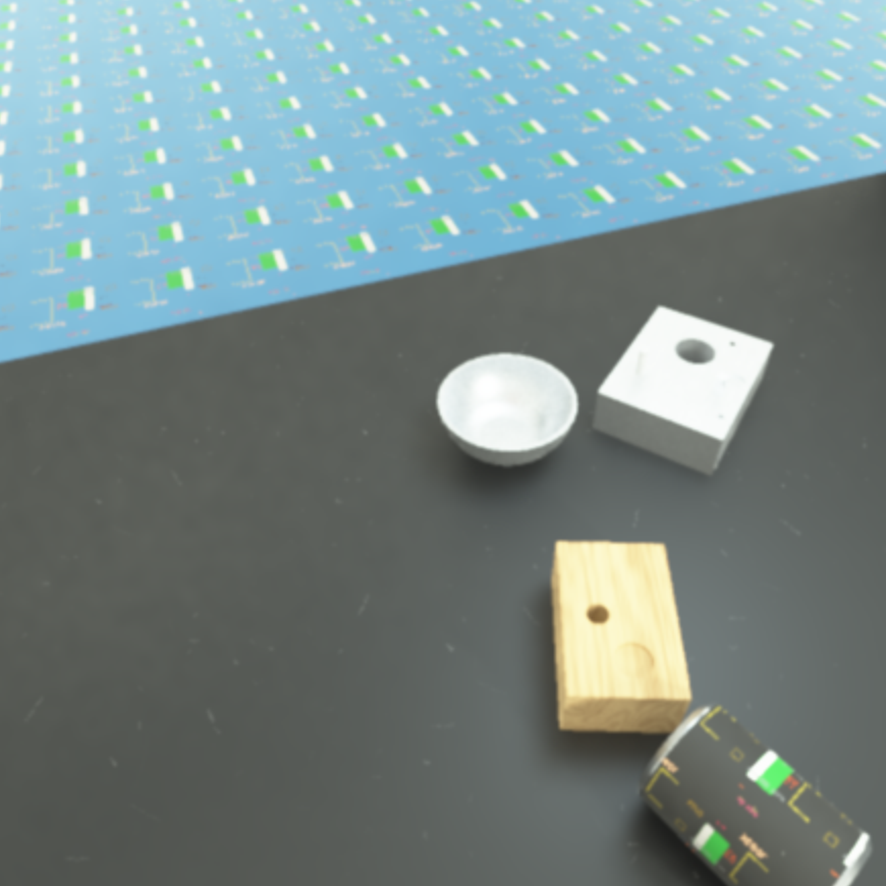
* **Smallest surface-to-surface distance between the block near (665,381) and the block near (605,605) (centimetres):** 13
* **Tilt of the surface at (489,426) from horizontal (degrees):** 2
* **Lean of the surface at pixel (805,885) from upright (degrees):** 54
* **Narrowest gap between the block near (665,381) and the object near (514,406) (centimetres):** 2
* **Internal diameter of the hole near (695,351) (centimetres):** 4
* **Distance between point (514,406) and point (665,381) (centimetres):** 14
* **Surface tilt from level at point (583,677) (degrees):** 0
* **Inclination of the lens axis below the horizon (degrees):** 47
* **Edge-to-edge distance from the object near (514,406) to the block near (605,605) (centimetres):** 10
